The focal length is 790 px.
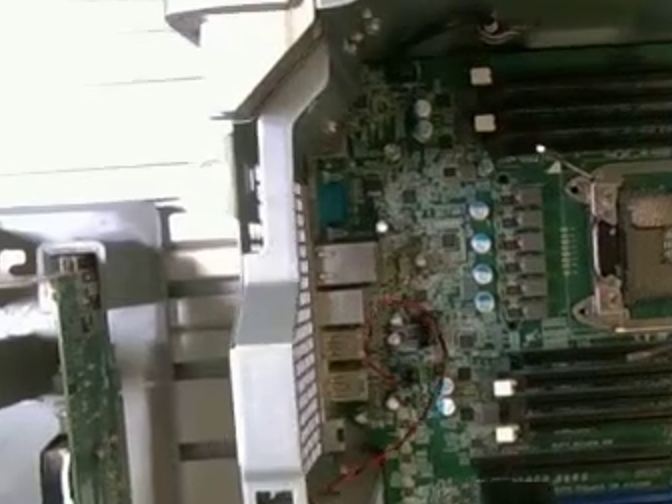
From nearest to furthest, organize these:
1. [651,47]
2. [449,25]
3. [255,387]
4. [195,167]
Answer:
1. [255,387]
2. [449,25]
3. [651,47]
4. [195,167]

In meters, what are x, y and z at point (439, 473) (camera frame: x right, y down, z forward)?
(0.048, 0.102, 0.358)

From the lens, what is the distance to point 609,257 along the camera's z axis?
34.5 centimetres

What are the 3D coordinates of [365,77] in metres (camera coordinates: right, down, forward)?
(0.014, -0.079, 0.362)

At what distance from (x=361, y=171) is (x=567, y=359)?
0.417 ft

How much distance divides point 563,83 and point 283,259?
0.18 meters

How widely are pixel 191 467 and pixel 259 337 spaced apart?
7.86 inches

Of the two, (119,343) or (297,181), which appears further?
(119,343)

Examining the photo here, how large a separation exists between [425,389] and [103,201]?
17.9 centimetres

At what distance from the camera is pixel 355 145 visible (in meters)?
0.36

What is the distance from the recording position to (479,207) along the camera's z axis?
0.35 metres

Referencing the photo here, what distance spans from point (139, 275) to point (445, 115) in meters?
0.16

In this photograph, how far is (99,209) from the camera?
1.298ft

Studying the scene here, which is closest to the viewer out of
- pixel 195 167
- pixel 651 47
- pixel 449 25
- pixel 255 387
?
pixel 255 387

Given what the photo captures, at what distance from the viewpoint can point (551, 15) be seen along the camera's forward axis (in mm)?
304

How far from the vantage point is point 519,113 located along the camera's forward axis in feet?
1.14

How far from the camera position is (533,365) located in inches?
13.72

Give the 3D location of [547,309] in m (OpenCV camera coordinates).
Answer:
(0.096, 0.026, 0.349)

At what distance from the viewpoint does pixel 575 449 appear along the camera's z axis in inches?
13.70

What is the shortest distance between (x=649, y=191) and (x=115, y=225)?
0.25m

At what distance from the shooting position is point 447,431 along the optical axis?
35.7cm

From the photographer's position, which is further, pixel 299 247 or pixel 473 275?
pixel 473 275
